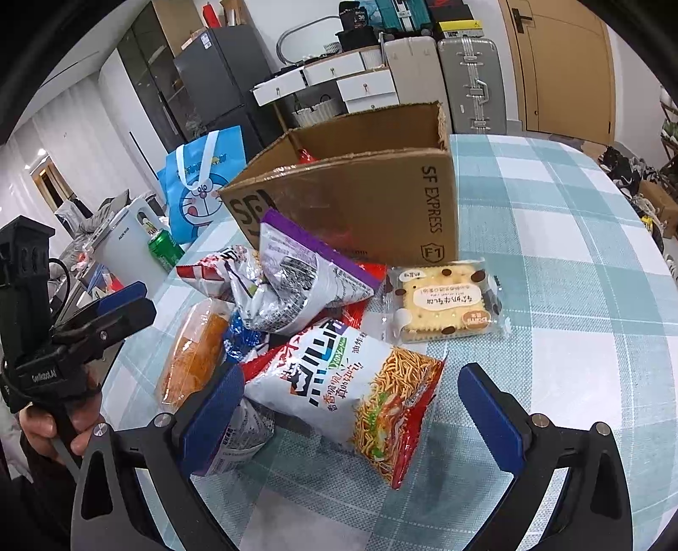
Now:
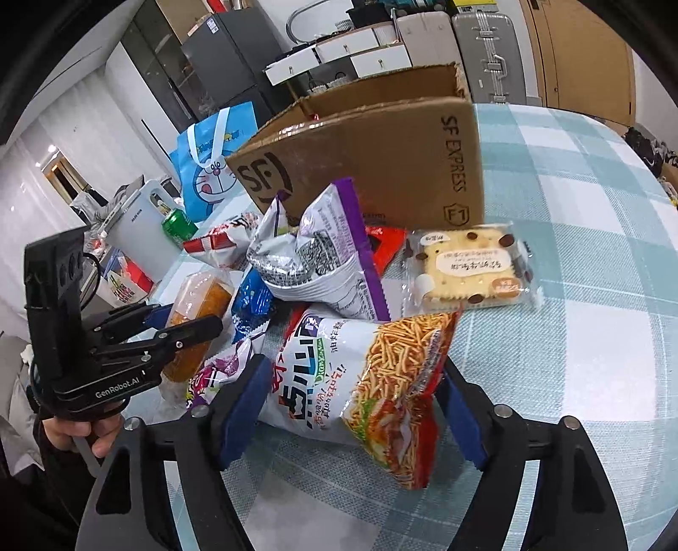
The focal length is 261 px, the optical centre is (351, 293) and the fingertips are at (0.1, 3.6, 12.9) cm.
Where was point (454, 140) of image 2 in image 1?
[433, 187]
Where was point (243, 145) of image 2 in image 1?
[235, 177]
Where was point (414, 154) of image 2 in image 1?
[396, 199]
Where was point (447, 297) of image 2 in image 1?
[423, 329]
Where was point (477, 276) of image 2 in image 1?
[450, 310]
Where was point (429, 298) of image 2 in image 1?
[407, 330]
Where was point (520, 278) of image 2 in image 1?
[489, 310]
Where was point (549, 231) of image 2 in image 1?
[519, 263]
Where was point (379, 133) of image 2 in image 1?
[366, 180]
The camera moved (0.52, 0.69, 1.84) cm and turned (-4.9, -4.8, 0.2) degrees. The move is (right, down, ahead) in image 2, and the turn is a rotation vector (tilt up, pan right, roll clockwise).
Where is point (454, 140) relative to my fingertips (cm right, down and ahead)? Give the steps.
In image 1: (433, 187)
Lens distortion: too large to triangulate
Depth ≈ 12.1 cm
Right of the camera ≈ 5.9 cm
Down from the camera ≈ -8.7 cm
Offset = (right, down, depth) − fingertips = (5.9, -8.7, 12.1) − (0.1, 3.6, 12.9) = (5.8, -12.3, -0.8) cm
Between the fingers? no
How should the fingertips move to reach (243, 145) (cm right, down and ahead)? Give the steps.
In image 1: (235, 177)
Lens distortion: too large to triangulate
Depth ≈ 20.5 cm
Right of the camera ≈ -10.4 cm
Down from the camera ≈ -14.2 cm
Offset = (right, down, depth) − fingertips = (-10.4, -14.2, 20.5) − (0.1, 3.6, 12.9) = (-10.5, -17.8, 7.6) cm
Between the fingers? no
